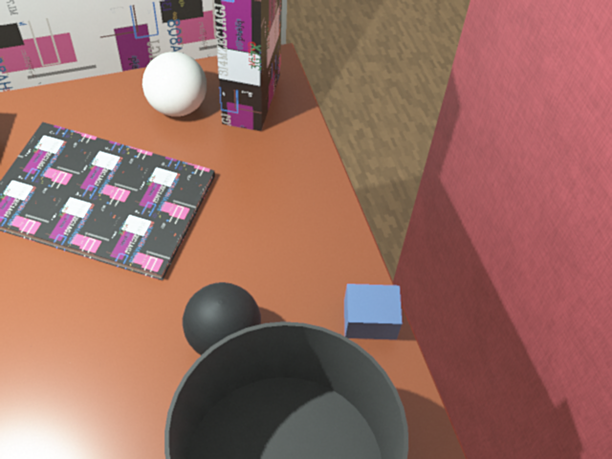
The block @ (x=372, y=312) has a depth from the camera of 65.6 centimetres.
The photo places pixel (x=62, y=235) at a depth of 71.0 centimetres.
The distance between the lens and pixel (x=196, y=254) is 71.8 centimetres.
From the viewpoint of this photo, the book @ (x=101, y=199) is 73.7 centimetres away.
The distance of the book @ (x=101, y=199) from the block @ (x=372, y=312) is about 28.8 centimetres.
